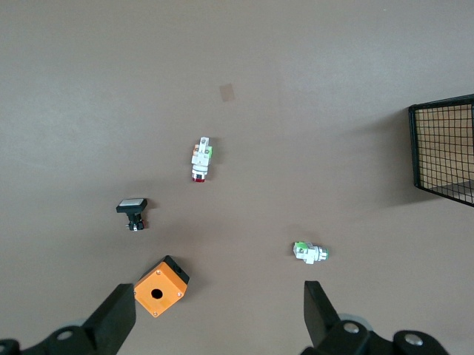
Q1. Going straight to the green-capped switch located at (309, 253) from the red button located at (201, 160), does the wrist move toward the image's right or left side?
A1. right

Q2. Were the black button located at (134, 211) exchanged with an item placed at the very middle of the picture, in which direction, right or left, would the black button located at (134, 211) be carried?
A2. right

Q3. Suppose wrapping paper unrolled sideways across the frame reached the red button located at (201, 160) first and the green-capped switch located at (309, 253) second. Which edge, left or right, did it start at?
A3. left

